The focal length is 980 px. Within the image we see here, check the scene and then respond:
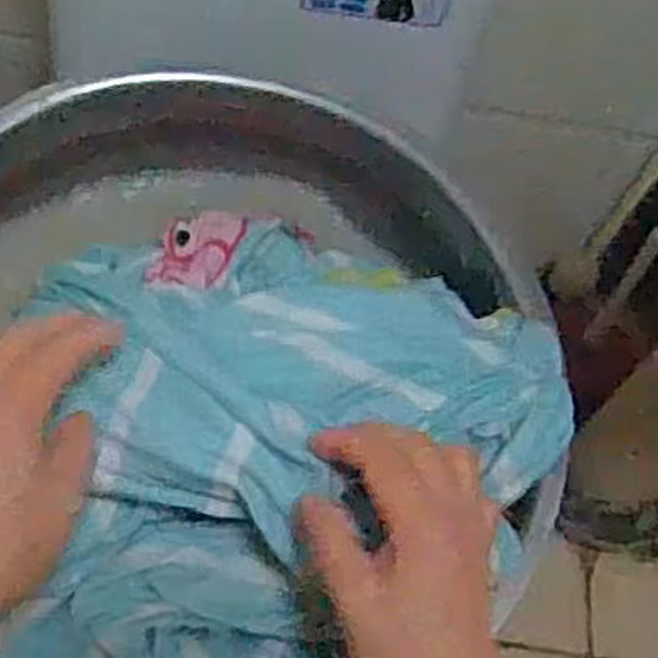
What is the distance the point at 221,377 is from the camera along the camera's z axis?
491mm

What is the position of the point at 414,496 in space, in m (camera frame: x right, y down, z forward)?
(0.036, 0.073, 0.437)

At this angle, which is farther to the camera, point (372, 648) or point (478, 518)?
point (478, 518)

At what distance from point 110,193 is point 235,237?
12.9 centimetres

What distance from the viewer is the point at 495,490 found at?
503 mm

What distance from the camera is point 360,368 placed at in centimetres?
51.0

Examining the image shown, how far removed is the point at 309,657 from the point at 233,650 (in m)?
0.040

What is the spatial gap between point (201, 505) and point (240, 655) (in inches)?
3.22

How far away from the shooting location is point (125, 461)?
0.487 metres

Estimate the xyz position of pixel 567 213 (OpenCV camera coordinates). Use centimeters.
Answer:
(28.7, -14.1, 121.6)

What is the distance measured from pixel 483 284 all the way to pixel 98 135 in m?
0.314

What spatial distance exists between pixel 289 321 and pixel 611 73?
29.58 inches

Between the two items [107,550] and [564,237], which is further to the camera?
[564,237]

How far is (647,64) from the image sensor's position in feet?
3.663

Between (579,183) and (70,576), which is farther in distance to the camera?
(579,183)

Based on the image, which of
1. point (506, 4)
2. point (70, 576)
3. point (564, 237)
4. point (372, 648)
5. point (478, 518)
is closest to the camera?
point (372, 648)

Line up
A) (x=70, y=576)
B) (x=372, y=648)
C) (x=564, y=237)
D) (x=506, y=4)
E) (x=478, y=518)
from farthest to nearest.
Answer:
(x=564, y=237), (x=506, y=4), (x=70, y=576), (x=478, y=518), (x=372, y=648)

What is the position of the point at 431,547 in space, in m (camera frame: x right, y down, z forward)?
(0.042, 0.092, 0.424)

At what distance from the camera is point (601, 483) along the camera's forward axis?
125.5 centimetres

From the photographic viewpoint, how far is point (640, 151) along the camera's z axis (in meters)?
1.160

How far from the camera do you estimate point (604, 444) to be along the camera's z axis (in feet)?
4.065

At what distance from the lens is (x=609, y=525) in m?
1.248

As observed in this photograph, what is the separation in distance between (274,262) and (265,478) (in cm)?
24.6
